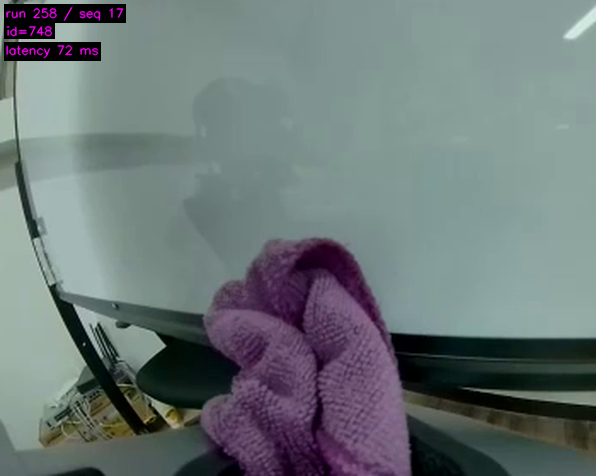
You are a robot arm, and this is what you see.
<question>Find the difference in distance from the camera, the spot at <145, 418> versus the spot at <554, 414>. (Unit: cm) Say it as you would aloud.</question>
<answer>Forty-seven centimetres</answer>
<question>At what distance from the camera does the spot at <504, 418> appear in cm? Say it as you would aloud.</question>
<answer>Fifty-six centimetres</answer>
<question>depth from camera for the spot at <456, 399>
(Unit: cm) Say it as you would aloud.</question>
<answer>Seventy centimetres</answer>
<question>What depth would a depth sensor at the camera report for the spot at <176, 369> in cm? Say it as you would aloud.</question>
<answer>Seventy-three centimetres</answer>
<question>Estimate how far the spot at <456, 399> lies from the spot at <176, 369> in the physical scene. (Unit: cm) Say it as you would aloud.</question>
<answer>One hundred centimetres</answer>
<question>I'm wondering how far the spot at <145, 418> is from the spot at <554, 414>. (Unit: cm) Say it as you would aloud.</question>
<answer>One hundred sixty-eight centimetres</answer>
